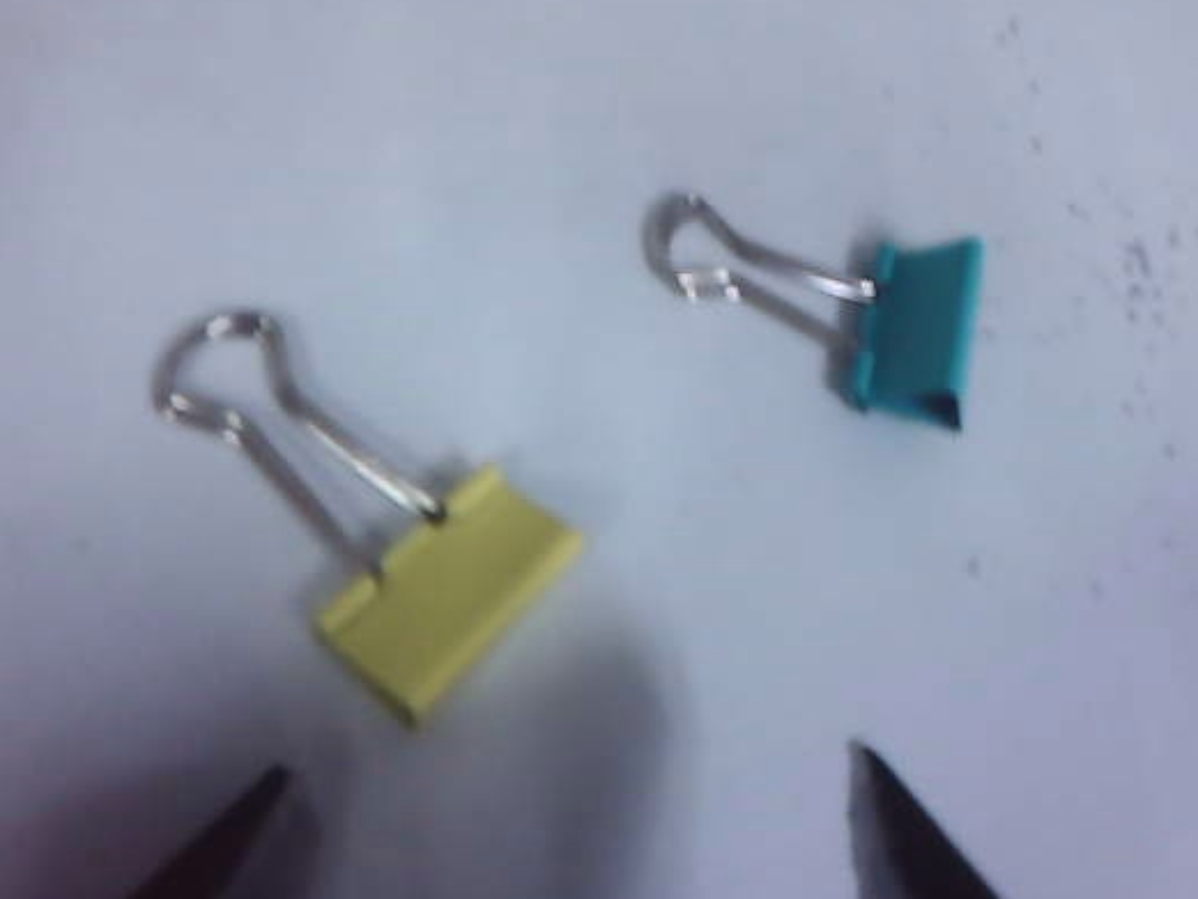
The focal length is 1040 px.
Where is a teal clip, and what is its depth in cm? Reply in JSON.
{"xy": [909, 348], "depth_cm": 14.7}
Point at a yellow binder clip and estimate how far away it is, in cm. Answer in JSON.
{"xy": [433, 601], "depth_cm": 11.2}
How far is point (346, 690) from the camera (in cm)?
11.2
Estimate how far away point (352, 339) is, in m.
0.12
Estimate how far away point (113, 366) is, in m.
0.11
